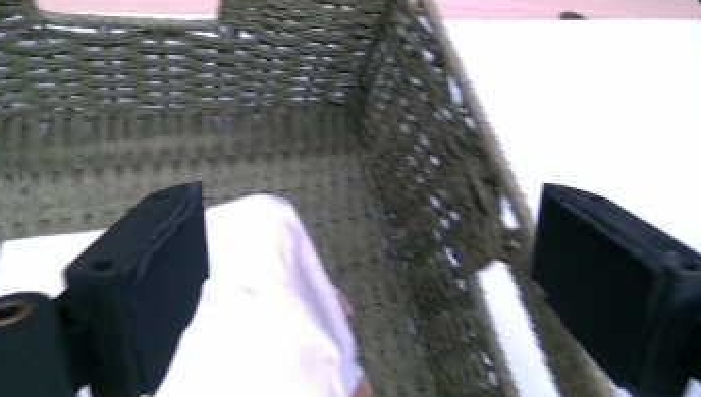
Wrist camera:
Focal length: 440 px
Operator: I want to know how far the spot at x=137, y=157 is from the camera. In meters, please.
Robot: 0.249 meters
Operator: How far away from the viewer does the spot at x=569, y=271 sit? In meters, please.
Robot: 0.086 meters
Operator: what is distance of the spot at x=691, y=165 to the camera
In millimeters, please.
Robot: 393 millimeters
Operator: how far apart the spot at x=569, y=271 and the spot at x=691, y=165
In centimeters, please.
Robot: 40.3 centimeters
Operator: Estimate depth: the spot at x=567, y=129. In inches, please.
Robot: 14.7 inches
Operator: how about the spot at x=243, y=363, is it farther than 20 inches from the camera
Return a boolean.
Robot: false
